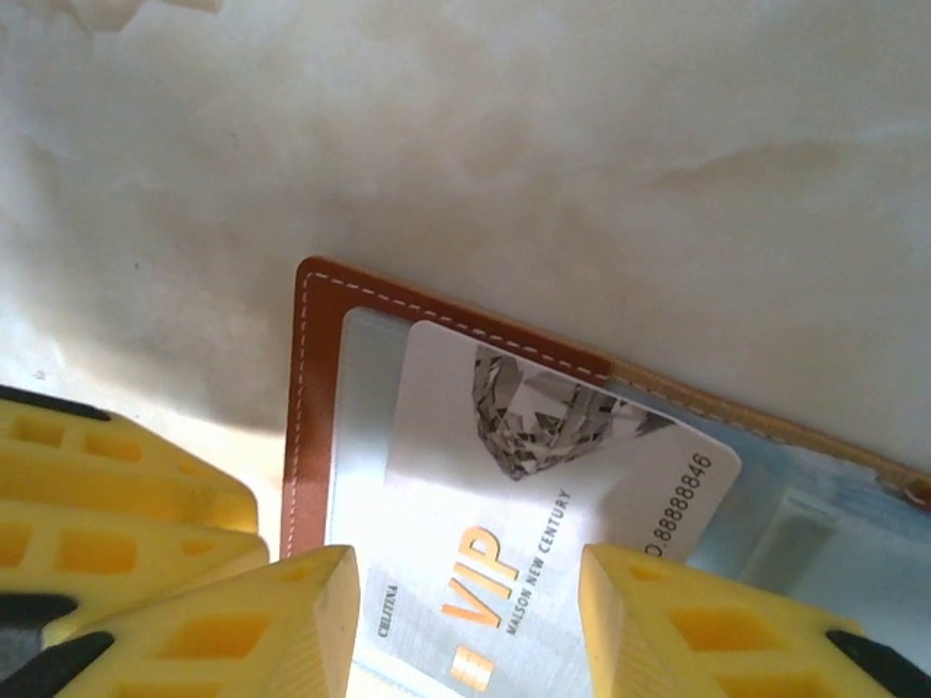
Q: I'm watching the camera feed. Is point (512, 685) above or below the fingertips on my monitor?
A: Below.
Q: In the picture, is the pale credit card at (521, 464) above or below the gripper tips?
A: Above.
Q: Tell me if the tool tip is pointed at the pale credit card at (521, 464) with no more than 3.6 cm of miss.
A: Yep.
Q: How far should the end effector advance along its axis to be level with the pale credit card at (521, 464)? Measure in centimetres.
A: 1.1 cm.
